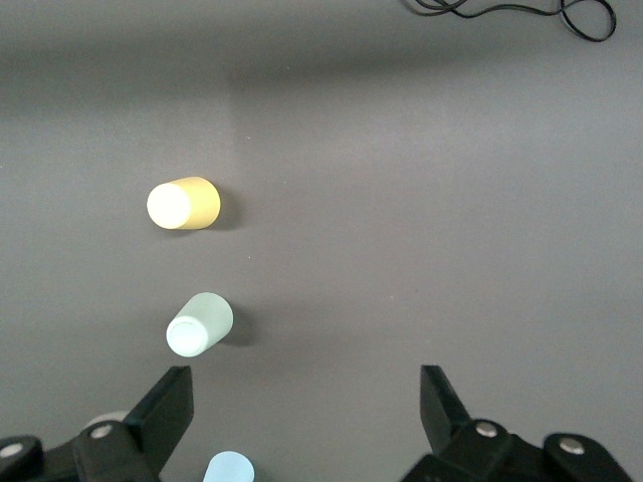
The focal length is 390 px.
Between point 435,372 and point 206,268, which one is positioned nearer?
point 435,372

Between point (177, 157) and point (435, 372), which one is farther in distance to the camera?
point (177, 157)

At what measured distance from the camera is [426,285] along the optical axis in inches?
22.41

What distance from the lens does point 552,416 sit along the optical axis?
1.941 feet

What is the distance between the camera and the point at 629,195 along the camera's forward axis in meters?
0.539

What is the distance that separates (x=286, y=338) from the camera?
59.0 cm

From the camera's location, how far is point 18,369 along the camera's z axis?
614mm

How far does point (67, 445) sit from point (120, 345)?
1.842 ft

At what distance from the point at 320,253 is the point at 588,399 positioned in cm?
46.3

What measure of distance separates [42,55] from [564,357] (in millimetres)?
873

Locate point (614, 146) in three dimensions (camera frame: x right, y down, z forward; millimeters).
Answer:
(400, -133, 530)

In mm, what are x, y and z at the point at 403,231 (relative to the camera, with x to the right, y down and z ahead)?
(114, -16, 559)

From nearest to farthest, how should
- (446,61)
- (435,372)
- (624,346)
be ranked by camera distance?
(435,372) → (446,61) → (624,346)

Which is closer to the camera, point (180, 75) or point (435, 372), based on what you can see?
point (435, 372)

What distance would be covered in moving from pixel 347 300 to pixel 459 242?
18.3cm

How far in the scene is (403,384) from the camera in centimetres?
59.3

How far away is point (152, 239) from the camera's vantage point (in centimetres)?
57.5

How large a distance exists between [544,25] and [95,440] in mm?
640

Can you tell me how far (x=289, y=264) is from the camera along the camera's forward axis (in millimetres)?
572

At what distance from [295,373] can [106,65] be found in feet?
1.716

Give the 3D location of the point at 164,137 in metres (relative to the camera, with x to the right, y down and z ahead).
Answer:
(-0.228, -0.151, 0.552)

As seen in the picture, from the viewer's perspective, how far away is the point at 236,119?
21.46 inches

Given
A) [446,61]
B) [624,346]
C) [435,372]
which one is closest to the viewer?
[435,372]
